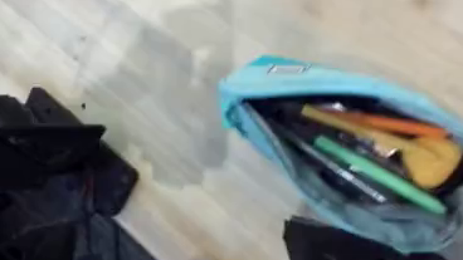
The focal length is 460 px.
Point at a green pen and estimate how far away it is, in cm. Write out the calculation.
Pixel: (360, 163)
Edge pixels: (316, 139), (446, 212)
Size in pixels = √((446 − 316)² + (212 − 139)²) = 149 px
Actual size ≈ 11.3 cm
Depth = focal length × actual size / size in pixels = 460 × 11.3 / 149 = 34.9 cm
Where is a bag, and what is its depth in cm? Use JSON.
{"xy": [276, 77], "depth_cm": 39.1}
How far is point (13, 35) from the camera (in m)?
0.629
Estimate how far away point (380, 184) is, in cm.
38.1
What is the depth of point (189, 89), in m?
0.500
